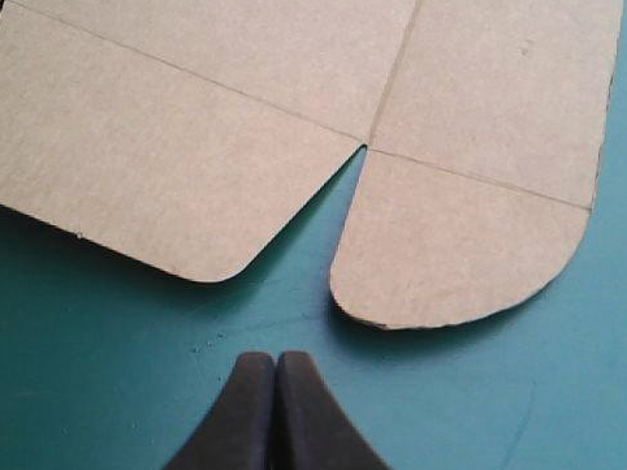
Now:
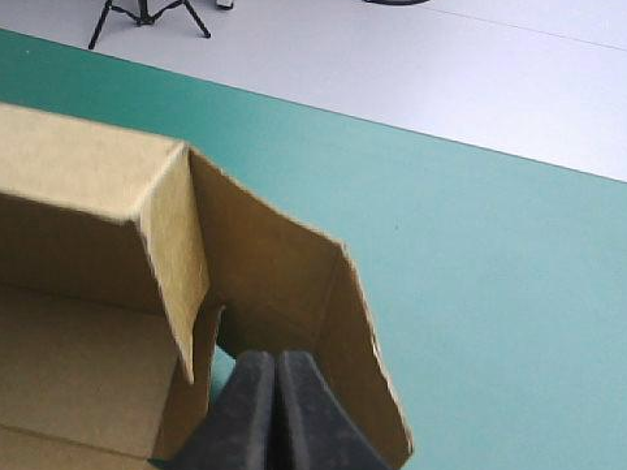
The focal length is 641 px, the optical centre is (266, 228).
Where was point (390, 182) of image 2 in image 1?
out of view
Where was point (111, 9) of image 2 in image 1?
out of view
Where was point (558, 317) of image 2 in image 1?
out of view
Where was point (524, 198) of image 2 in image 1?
out of view
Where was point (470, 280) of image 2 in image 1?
out of view
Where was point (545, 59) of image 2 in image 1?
out of view
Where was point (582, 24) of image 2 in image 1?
out of view
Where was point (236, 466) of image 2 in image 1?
on the gripper
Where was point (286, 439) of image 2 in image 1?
on the gripper
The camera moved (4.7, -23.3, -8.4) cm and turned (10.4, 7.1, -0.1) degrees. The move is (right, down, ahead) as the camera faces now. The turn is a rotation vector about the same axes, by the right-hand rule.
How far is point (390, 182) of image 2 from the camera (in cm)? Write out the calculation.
In image 1: out of view, so can't triangulate
Depth ≈ 65.4 cm
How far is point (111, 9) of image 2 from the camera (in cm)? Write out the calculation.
In image 1: out of view, so can't triangulate
Depth ≈ 246.1 cm
